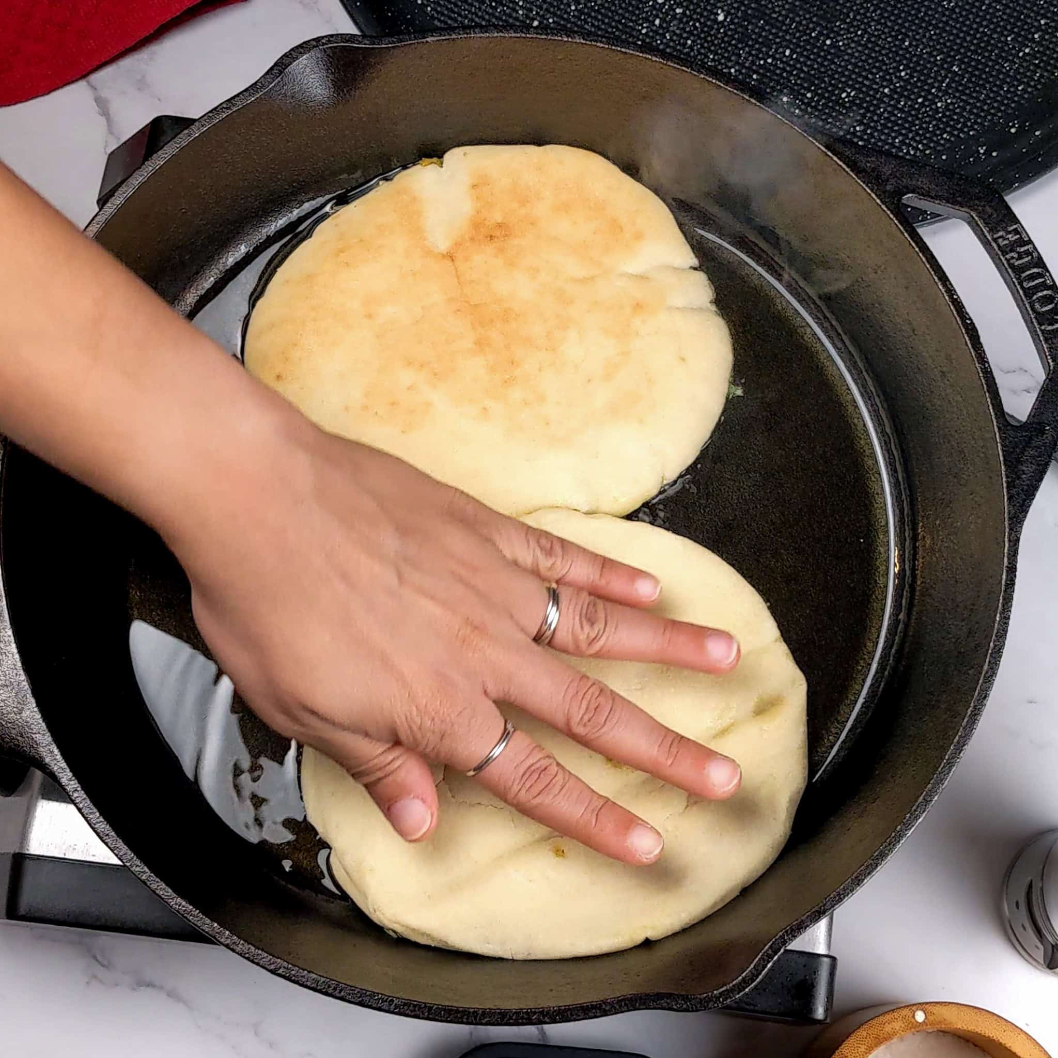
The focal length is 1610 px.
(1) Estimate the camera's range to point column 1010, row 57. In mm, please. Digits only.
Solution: 576
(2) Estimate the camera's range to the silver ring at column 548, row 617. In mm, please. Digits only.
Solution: 461
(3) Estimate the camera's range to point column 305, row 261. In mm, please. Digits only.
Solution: 546
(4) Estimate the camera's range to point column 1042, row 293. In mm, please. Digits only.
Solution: 497
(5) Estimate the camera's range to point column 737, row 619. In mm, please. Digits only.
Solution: 519
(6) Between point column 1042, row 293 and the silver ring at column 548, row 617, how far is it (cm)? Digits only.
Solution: 18.5
